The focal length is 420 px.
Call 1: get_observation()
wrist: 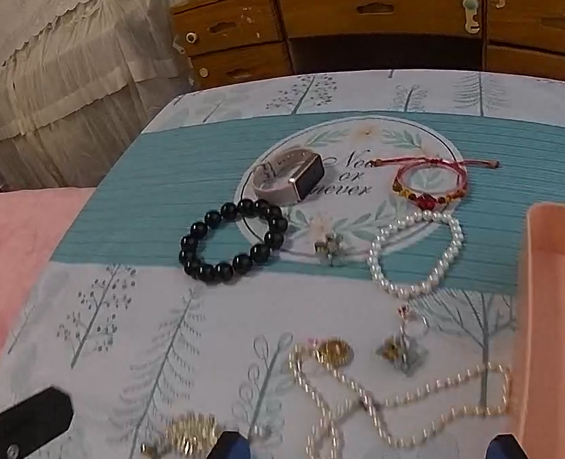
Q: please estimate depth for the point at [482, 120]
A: The camera's distance to the point at [482, 120] comes out to 38.9 cm.
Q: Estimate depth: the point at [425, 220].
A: Measured from the camera, the point at [425, 220] is 30.6 cm away.
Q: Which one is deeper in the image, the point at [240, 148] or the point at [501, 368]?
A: For the point at [501, 368] versus the point at [240, 148], the deeper object is the point at [240, 148].
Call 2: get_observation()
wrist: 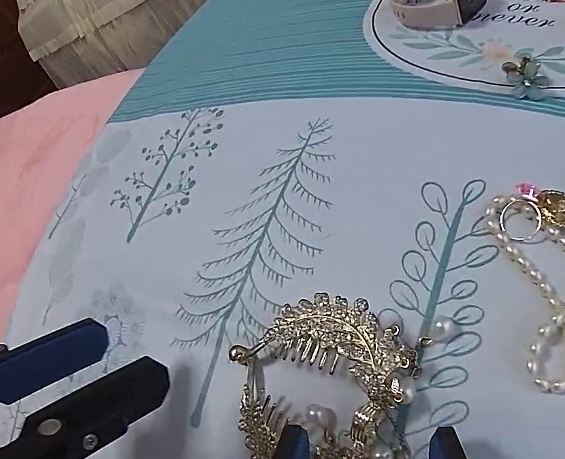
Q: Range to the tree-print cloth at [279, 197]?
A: The tree-print cloth at [279, 197] appears at a camera distance of 20.7 cm.
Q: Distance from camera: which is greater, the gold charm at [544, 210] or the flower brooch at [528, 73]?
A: Comparing the gold charm at [544, 210] with the flower brooch at [528, 73], the object at greater depth is the flower brooch.
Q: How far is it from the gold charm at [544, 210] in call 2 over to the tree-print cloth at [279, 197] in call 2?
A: The gold charm at [544, 210] in call 2 and the tree-print cloth at [279, 197] in call 2 are 12.1 cm apart.
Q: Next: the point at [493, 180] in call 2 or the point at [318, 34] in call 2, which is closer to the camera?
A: Comparing how far the point at [493, 180] in call 2 and the point at [318, 34] in call 2 are from the camera, the nearer is the point at [493, 180] in call 2.
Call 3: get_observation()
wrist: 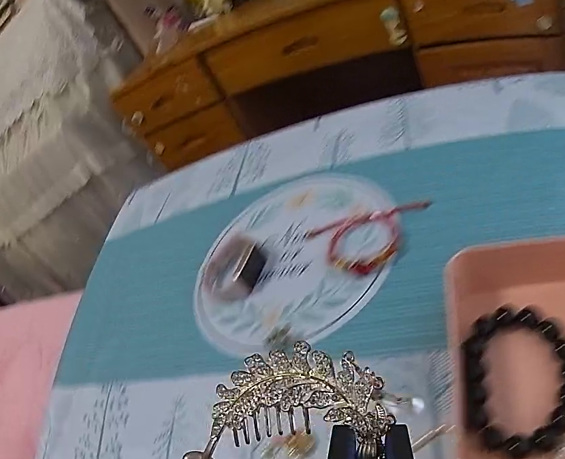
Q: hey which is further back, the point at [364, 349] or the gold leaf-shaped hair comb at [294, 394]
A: In this photo, of the point at [364, 349] and the gold leaf-shaped hair comb at [294, 394], the more distant one is the point at [364, 349].
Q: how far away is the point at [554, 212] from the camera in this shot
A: The camera sees the point at [554, 212] at a depth of 28.4 cm.
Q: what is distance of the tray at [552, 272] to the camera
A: The camera is separated from the tray at [552, 272] by 23.4 cm.
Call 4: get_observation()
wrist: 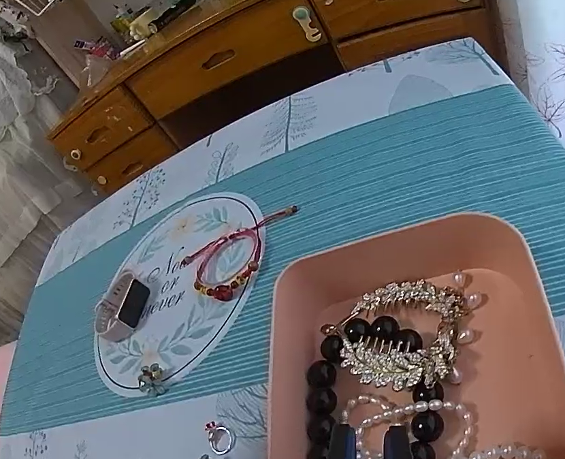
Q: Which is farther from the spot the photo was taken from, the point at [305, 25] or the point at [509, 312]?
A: Measured from the camera, the farther of the point at [305, 25] and the point at [509, 312] is the point at [305, 25].
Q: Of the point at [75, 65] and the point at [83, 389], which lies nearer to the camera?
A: Measured from the camera, the closer of the point at [75, 65] and the point at [83, 389] is the point at [83, 389].
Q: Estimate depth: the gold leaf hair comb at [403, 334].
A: From the look of it, the gold leaf hair comb at [403, 334] is 19.8 cm from the camera.
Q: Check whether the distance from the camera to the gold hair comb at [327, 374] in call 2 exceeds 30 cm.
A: Nope
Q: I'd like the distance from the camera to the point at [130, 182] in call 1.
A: The camera's distance to the point at [130, 182] in call 1 comes out to 49.3 cm.
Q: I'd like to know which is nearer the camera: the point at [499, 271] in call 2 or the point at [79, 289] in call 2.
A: The nearer to the camera, of the point at [499, 271] in call 2 and the point at [79, 289] in call 2, is the point at [499, 271] in call 2.
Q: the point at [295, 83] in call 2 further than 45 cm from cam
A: Nope
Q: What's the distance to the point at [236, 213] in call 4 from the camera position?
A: Seen from the camera, the point at [236, 213] in call 4 lies at a depth of 37.8 cm.
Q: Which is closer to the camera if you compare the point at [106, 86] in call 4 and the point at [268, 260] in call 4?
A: Of the point at [268, 260] in call 4 and the point at [106, 86] in call 4, the one nearer the lens is the point at [268, 260] in call 4.
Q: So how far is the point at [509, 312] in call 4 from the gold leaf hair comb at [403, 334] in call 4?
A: Straight-line distance, the point at [509, 312] in call 4 to the gold leaf hair comb at [403, 334] in call 4: 5.8 cm.
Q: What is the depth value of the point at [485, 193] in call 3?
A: The depth at the point at [485, 193] in call 3 is 33.0 cm.
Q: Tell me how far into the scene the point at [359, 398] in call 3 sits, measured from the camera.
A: Measured from the camera, the point at [359, 398] in call 3 is 13.0 cm away.
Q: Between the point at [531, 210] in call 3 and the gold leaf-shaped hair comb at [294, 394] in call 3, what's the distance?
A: The distance separating the point at [531, 210] in call 3 and the gold leaf-shaped hair comb at [294, 394] in call 3 is roughly 26.3 cm.
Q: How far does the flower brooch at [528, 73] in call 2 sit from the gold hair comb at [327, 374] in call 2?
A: As the crow flies, the gold hair comb at [327, 374] in call 2 to the flower brooch at [528, 73] in call 2 is 16.7 cm.
